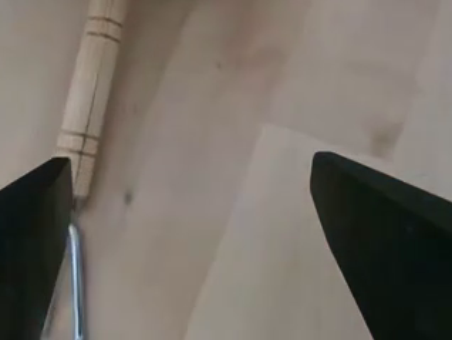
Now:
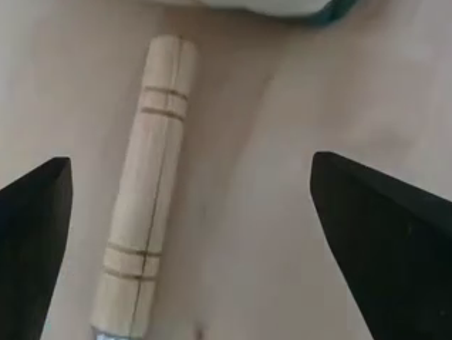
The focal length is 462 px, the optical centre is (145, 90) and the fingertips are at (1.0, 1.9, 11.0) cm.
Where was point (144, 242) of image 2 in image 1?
[84, 128]
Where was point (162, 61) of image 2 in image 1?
out of view
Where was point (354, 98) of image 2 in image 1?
[250, 26]
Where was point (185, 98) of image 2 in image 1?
[119, 25]
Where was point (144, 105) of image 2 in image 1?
[87, 31]
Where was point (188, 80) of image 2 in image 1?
[121, 12]
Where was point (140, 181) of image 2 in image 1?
[83, 86]
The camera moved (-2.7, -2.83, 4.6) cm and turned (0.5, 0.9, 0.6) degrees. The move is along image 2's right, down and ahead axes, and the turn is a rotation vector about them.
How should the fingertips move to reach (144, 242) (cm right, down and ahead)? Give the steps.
Match in image 1: (84, 128)
Lens distortion: small
Corrected for the turn = (84, 128) rotated by (-0.5, -0.9, -0.6) degrees = (77, 133)
Disparity in y = 133 − 242 = -109 px
Pixels from centre = 133 − 90 = 43 px
Depth = (focal length × move down − pixels from centre × move ahead) ÷ disparity = (462 × (-2.83) − 43 × 4.6) ÷ (-109) = (-1307.46 − 197.8) ÷ (-109) = -1505.26 ÷ (-109) = 13.8 cm
Right of the camera = (x − centre x) × depth ÷ focal length = (144 − 145) × 13.8 ÷ 462 = 0.0 cm
Down from the camera = (y − centre y) × depth ÷ focal length = (242 − 90) × 13.8 ÷ 462 = 4.5 cm
Offset = (right, down, depth) − fingertips = (0.0, 4.5, 13.8) − (1.0, 1.9, 11.0) = (-1.0, 2.6, 2.8) cm
If I closed now, would that point be between the fingertips? no
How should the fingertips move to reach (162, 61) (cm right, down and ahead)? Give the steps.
Match in image 1: out of view, so can't triangulate
Depth ≈ 15.3 cm
Right of the camera = (x − centre x) × depth ÷ focal length = (162 − 145) × 15.3 ÷ 462 = 0.6 cm
Down from the camera = (y − centre y) × depth ÷ focal length = (61 − 90) × 15.3 ÷ 462 = -1.0 cm
Offset = (right, down, depth) − fingertips = (0.6, -1.0, 15.3) − (1.0, 1.9, 11.0) = (-0.4, -2.9, 4.3) cm
If I closed now, would that point be between the fingertips? no
